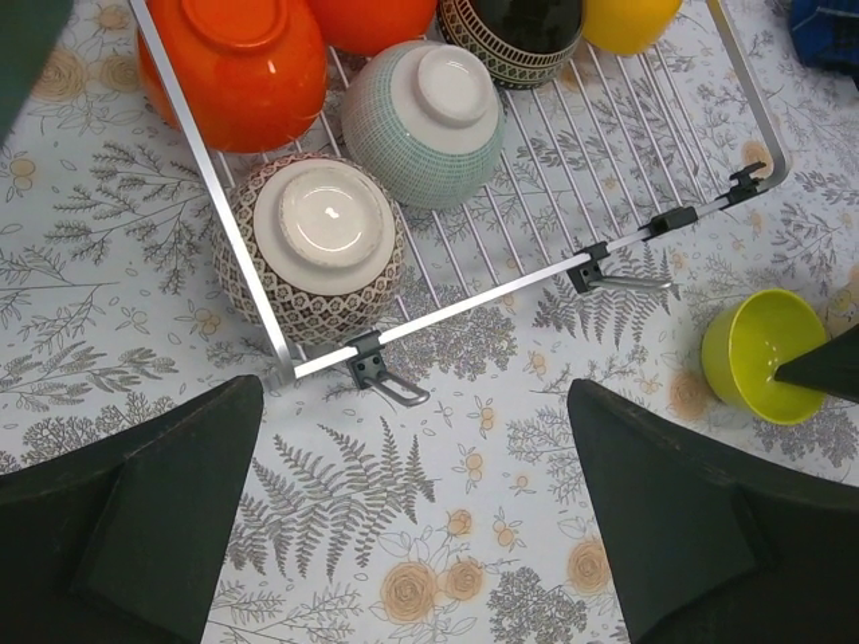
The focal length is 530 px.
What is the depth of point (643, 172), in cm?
47.5
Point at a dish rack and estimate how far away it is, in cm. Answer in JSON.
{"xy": [636, 128], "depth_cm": 48.3}
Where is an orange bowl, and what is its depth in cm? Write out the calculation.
Pixel: (248, 57)
Edge pixels: (177, 76), (326, 76)
Apparent span = 326 - 177 = 149 px
Actual span ≈ 8.3 cm
Depth = focal length × actual span / apparent span = 530 × 8.3 / 149 = 29.5 cm
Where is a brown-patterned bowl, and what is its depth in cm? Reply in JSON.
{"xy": [320, 227], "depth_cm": 26.2}
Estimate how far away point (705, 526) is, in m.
0.080
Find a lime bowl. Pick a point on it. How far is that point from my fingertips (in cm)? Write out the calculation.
Where the fingertips would meet: at (414, 390), depth ≈ 14.9 cm
Lime bowl: at (773, 328), depth ≈ 47.2 cm
Ahead = object depth - fingertip depth = 47.2 - 14.9 = 32.3 cm
Right of the fingertips ≈ 32.3 cm
Down from the fingertips ≈ -1.7 cm
Total distance = √(ahead² + right² + down²) = √(32.3² + 32.3² + (-1.7)²) = 45.7 cm
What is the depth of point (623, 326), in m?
0.446
